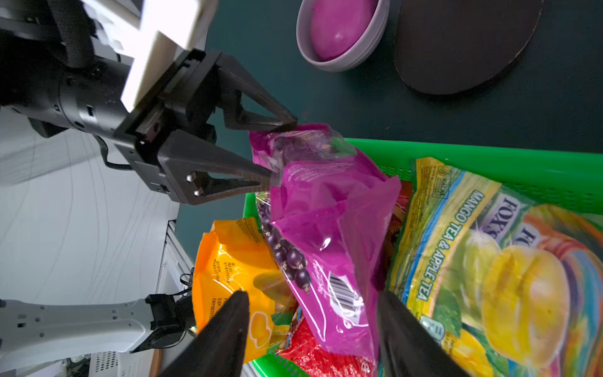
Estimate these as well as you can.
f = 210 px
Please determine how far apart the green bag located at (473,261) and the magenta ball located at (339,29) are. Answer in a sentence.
The distance of the green bag located at (473,261) from the magenta ball located at (339,29) is about 9.8 inches.
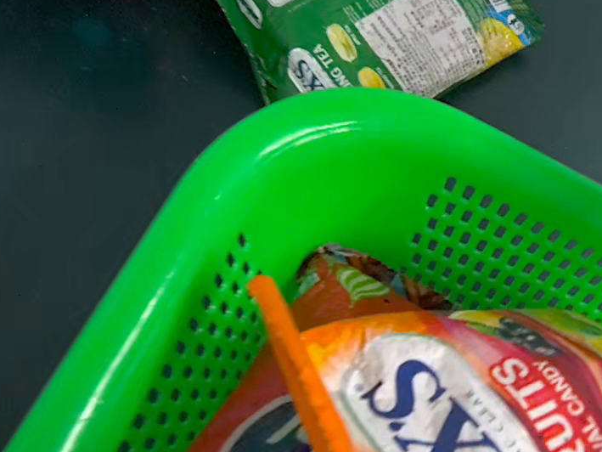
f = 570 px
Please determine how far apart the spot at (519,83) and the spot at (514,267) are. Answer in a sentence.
The distance of the spot at (519,83) from the spot at (514,267) is about 6.1 inches.
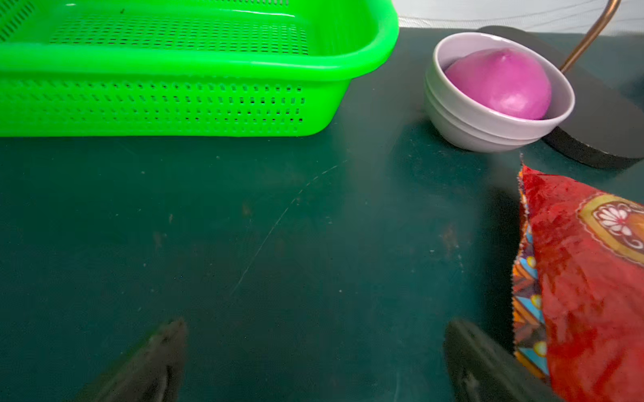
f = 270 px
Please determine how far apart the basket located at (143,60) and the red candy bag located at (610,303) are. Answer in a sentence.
The distance of the basket located at (143,60) from the red candy bag located at (610,303) is about 11.0 inches.
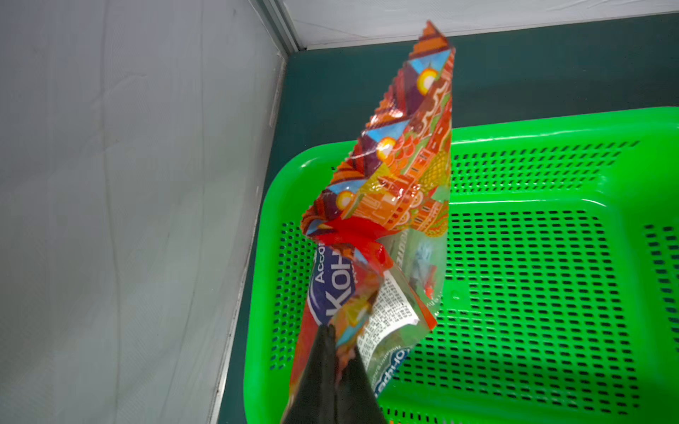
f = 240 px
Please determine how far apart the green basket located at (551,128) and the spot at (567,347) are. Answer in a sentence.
The distance of the green basket located at (551,128) from the spot at (567,347) is about 7.6 inches.
